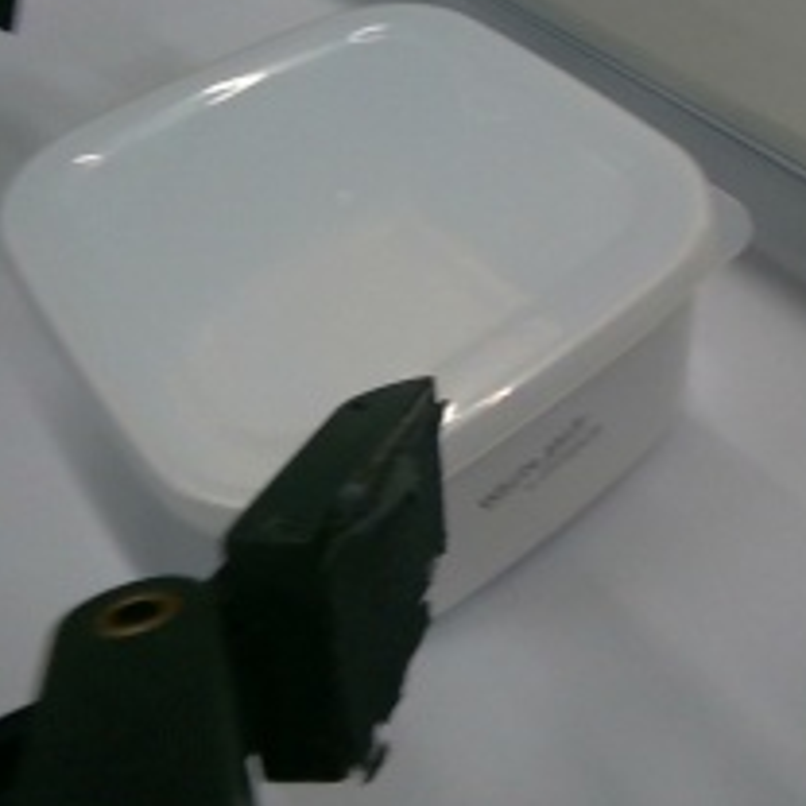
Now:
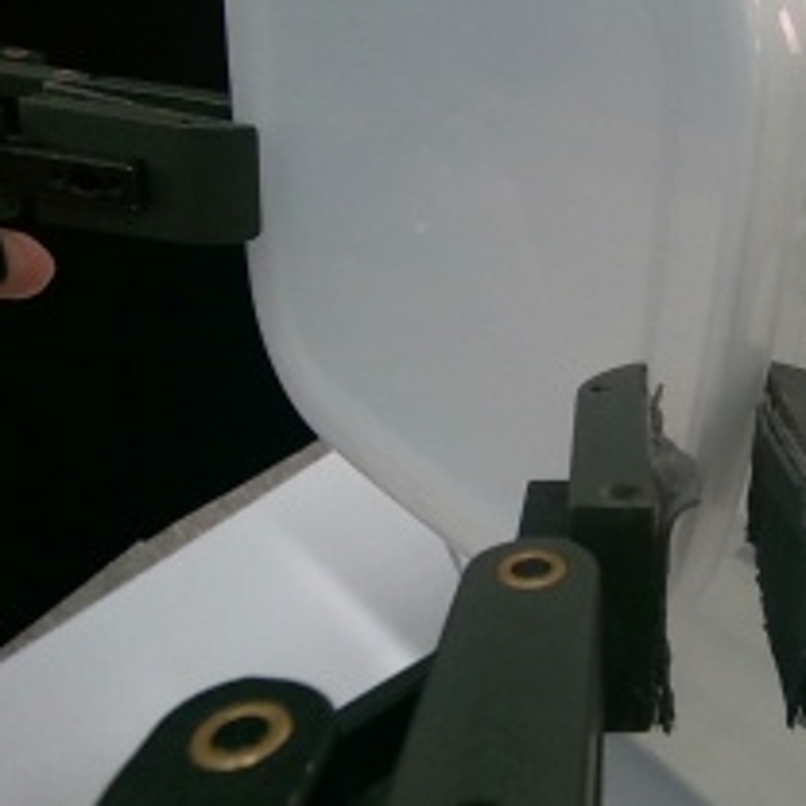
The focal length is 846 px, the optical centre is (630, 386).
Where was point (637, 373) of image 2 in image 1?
moved
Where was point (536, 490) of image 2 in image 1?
on the gripper
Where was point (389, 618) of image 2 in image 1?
out of view
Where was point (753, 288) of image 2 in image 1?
moved
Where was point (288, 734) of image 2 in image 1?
on the gripper
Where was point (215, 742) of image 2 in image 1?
on the gripper
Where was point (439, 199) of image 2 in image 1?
out of view
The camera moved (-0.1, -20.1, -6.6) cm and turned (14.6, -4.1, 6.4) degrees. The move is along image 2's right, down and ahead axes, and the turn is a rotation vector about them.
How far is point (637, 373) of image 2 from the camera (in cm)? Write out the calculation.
Same point in image 1: it moved, so can't triangulate
Depth by eye: about 10.8 cm
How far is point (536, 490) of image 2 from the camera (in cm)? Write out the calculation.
Same point in image 1: it moves with the camera, so can't triangulate
Depth by eye: about 8.8 cm
